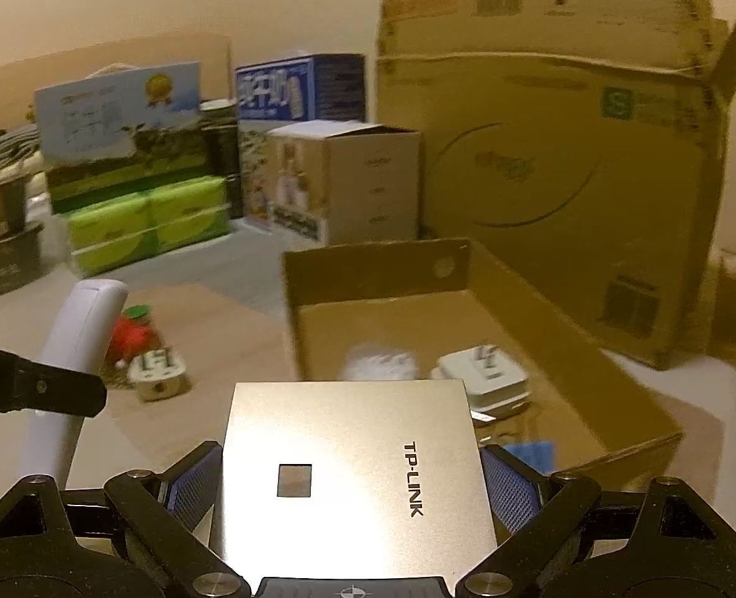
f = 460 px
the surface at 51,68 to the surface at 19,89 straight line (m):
0.15
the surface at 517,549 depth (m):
0.06
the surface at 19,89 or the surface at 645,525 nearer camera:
surface at 645,525
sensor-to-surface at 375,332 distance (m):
0.45
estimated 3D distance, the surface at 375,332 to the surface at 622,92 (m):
0.33
